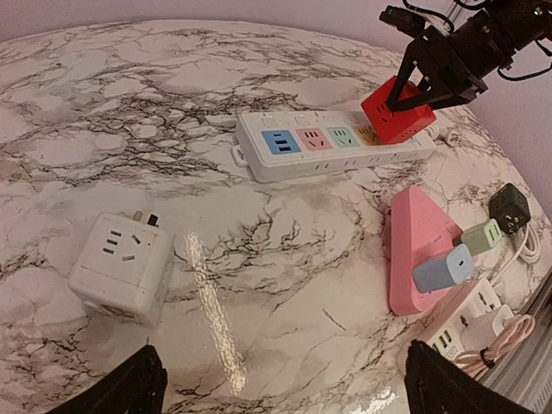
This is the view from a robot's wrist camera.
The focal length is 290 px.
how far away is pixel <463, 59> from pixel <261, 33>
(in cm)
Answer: 42.1 cm
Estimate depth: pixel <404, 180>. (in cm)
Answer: 37.5 cm
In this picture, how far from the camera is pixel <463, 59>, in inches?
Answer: 8.7 in
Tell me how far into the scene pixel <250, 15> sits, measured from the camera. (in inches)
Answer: 20.9 in
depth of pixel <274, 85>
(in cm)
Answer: 40.7 cm
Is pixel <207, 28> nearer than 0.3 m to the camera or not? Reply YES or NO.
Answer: NO
